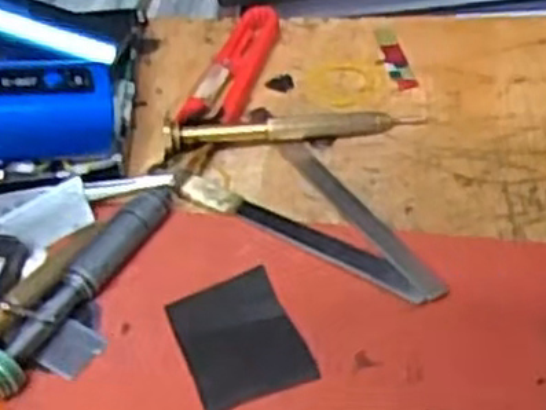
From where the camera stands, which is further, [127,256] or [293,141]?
[293,141]

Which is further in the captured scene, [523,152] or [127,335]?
[523,152]

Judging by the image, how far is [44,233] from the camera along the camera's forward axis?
38.5 cm

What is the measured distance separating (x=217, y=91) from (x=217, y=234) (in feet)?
0.268

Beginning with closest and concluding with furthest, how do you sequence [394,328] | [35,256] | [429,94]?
[394,328] < [35,256] < [429,94]

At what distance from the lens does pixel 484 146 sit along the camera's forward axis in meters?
0.397

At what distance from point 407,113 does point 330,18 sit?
0.260 feet

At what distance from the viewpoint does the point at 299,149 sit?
1.343ft

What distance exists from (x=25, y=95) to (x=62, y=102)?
0.014 meters

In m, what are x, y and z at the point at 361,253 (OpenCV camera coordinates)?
(0.032, 0.018, 0.362)

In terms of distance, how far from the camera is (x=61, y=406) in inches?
13.14

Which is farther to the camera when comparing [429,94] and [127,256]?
[429,94]

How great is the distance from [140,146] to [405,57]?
0.396ft

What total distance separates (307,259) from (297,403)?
5.8cm

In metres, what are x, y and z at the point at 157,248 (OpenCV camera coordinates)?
(-0.042, 0.016, 0.372)

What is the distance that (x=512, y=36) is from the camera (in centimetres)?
43.9

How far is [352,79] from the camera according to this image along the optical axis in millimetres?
433

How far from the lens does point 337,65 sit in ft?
1.442

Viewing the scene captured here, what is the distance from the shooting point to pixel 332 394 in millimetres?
324

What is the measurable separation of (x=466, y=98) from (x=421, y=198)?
0.060 metres

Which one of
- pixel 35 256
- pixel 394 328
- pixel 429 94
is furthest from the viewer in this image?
pixel 429 94

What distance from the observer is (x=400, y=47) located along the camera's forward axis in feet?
1.450

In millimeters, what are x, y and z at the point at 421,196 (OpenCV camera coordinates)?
(57, -3, 384)
